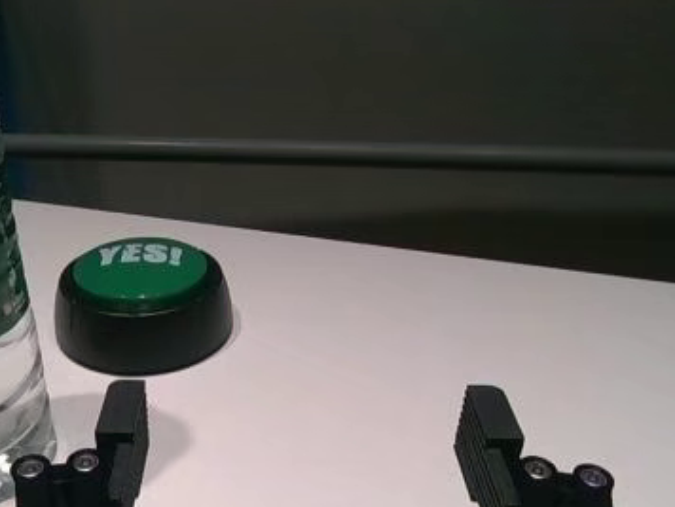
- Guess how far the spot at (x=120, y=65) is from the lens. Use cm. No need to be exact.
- 89 cm
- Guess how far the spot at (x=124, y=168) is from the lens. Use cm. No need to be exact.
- 96 cm
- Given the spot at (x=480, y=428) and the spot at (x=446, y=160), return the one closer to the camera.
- the spot at (x=480, y=428)
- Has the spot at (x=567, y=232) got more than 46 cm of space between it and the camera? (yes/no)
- yes
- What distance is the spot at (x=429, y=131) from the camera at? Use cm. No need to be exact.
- 90 cm
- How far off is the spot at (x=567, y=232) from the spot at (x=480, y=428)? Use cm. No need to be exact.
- 82 cm
